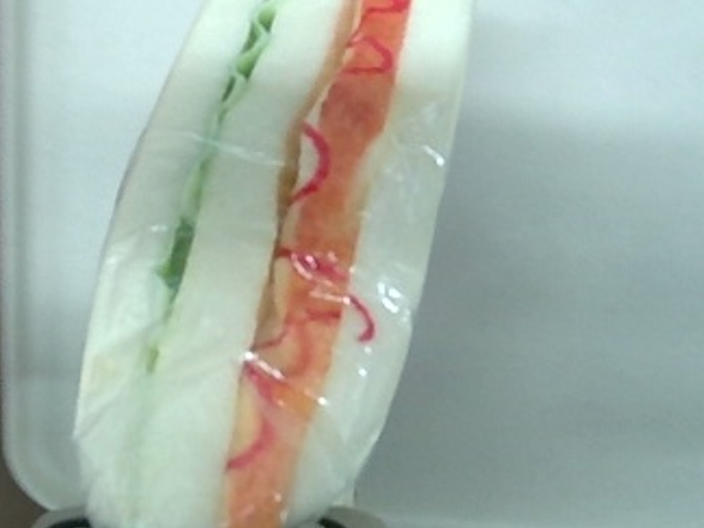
The sandwich at pixel (290, 255) lies at a distance from the tray at pixel (681, 211) of about 23.1 centimeters.
From where the picture was taken, the tray at pixel (681, 211) is about 31.3 centimeters away.
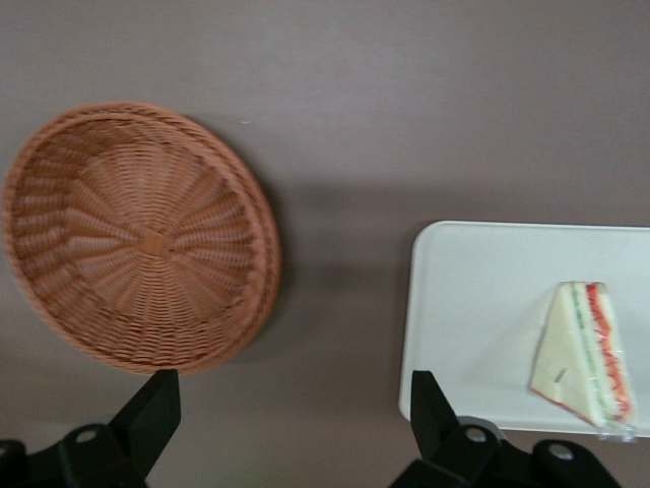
The tray at pixel (476, 295) lies at a distance from the basket at pixel (142, 234) of about 38.3 centimeters.
From where the picture was taken, the basket at pixel (142, 234) is about 43.7 centimeters away.
